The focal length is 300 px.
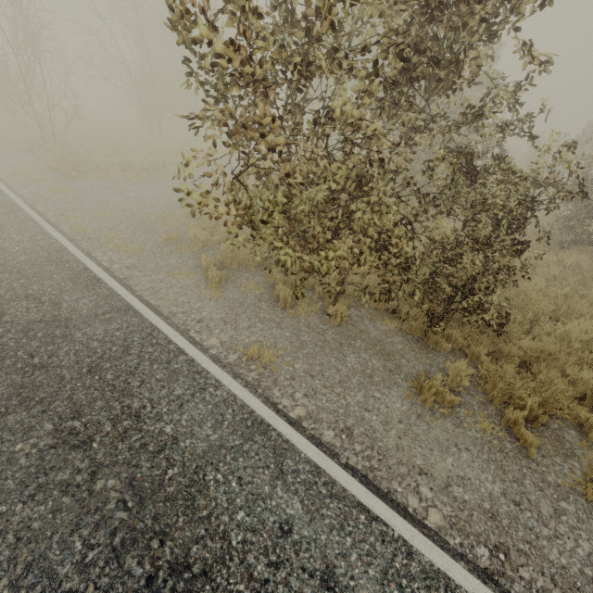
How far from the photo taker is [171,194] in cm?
1178

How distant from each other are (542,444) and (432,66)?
527 centimetres

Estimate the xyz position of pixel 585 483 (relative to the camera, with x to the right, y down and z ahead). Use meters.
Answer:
(3.83, 2.47, 3.93)

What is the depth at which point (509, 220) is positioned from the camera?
4.56 metres

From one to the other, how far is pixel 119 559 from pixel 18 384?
272 centimetres

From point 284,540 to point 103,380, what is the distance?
3.11 metres

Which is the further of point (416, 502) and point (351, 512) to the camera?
point (416, 502)

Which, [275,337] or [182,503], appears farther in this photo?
[275,337]

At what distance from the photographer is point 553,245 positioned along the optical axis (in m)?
9.71

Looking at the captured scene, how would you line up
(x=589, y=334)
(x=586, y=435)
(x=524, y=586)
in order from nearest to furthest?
(x=524, y=586) → (x=586, y=435) → (x=589, y=334)

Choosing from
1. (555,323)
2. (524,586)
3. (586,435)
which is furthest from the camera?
(555,323)

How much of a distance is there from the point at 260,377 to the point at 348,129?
144 inches

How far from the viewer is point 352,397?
15.2 ft

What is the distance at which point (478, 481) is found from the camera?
12.5ft

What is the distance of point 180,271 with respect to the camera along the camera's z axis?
22.8 ft

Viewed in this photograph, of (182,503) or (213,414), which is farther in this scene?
(213,414)

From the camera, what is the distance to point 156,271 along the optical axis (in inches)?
271

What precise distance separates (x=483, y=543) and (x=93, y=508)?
4112 mm

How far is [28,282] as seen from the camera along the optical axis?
5715mm

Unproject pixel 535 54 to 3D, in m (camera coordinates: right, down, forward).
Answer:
(2.66, -2.70, 3.31)

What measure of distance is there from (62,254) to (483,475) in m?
8.89

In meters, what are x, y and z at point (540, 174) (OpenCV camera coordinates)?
(3.57, -1.78, 4.34)

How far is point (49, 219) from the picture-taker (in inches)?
329
